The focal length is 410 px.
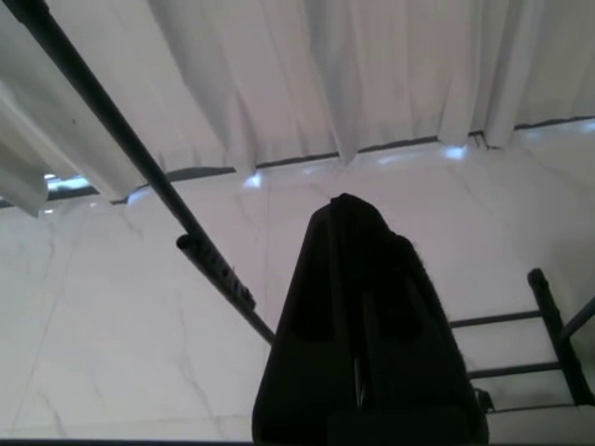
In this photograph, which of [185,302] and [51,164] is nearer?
[185,302]

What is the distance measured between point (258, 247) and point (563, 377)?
3.174 ft

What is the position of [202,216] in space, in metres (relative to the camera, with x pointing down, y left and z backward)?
(-0.024, 0.355, -1.533)

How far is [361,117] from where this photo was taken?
4.761ft

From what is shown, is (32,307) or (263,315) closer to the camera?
(263,315)

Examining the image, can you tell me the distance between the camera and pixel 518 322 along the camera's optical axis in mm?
1105

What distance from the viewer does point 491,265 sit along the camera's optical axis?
1213 millimetres

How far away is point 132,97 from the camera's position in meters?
1.330

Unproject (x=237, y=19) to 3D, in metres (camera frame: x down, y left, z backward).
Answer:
(-0.569, 0.166, -1.128)

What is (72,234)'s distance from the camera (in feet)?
5.241

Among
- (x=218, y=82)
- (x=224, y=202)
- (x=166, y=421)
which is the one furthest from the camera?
(x=224, y=202)

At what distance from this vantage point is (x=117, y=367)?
127.3 cm

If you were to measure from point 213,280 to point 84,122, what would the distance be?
3.357ft

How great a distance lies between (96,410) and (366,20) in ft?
4.601

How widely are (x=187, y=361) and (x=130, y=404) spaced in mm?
202

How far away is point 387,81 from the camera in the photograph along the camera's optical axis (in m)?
1.333

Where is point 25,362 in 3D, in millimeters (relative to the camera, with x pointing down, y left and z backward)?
(464, 902, -1346)

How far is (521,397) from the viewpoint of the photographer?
101.0 centimetres

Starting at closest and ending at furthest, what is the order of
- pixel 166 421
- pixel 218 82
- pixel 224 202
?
pixel 166 421 → pixel 218 82 → pixel 224 202

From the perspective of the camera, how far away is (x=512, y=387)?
1.025 meters

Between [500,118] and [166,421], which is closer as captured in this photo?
[166,421]

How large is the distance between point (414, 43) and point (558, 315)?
884 mm

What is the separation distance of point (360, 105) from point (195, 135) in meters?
0.606
